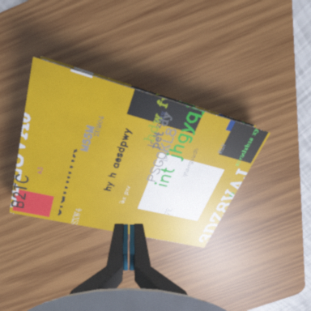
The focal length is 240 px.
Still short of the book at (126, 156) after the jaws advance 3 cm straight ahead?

yes

